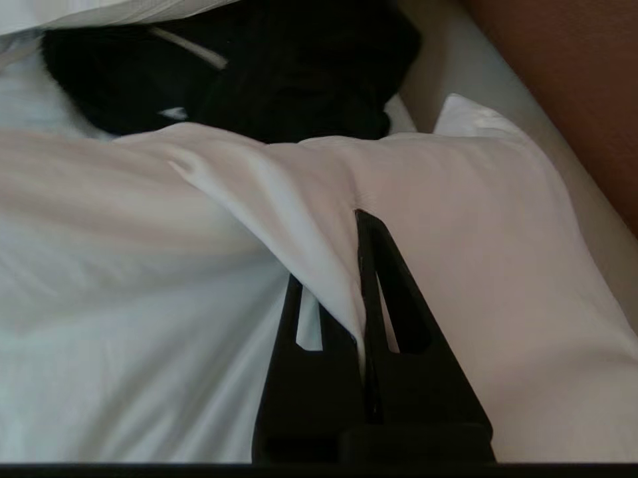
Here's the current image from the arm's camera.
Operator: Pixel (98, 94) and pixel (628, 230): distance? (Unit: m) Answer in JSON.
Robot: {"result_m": 0.519}
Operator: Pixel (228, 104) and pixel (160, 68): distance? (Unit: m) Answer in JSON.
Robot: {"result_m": 0.073}
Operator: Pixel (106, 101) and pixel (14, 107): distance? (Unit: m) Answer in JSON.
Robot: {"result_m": 0.083}
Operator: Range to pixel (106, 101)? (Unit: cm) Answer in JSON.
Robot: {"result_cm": 40.7}
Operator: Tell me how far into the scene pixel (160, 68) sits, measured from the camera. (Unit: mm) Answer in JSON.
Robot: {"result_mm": 412}
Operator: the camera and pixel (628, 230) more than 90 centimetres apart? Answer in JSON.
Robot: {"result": false}
